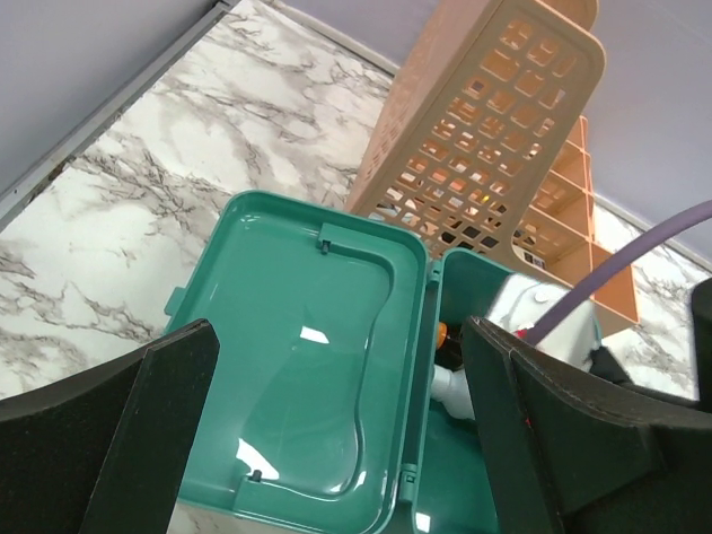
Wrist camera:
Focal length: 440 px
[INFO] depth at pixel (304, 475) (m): 0.243
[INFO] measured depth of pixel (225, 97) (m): 0.496
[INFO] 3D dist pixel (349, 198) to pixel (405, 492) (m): 0.313
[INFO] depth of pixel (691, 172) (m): 0.661
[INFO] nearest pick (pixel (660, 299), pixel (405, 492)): pixel (405, 492)
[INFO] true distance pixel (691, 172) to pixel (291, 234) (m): 0.655
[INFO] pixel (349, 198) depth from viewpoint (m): 0.477
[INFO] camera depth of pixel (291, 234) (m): 0.341
